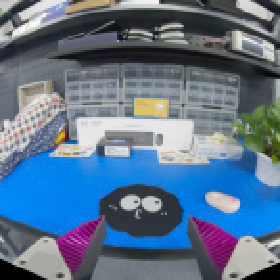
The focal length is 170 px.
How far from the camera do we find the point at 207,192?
45.8 cm

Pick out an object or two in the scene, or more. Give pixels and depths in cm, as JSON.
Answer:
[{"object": "small pale oval mouse", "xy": [221, 200], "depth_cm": 38.0}, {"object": "white machine", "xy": [137, 131], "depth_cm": 74.7}, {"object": "blue table cover", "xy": [45, 188], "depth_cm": 46.2}]

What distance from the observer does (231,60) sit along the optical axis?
2.058 ft

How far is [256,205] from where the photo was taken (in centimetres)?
37.3

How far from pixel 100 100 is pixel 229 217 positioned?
716 mm

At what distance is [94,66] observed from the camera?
727 millimetres

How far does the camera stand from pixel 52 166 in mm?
609

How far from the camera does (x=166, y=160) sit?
2.171 ft

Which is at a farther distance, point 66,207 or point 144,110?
point 144,110

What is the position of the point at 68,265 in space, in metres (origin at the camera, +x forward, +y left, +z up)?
(0.068, 0.042, -0.070)

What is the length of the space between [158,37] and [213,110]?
0.435 meters

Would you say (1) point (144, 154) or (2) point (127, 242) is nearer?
(2) point (127, 242)

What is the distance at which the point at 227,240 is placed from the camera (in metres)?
0.090

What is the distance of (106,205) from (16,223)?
0.271 m

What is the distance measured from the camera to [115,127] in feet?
2.461

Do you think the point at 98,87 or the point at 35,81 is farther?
the point at 35,81

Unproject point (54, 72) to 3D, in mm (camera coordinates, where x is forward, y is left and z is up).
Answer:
(902, 540, 441)

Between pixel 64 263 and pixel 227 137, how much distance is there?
82.9 cm
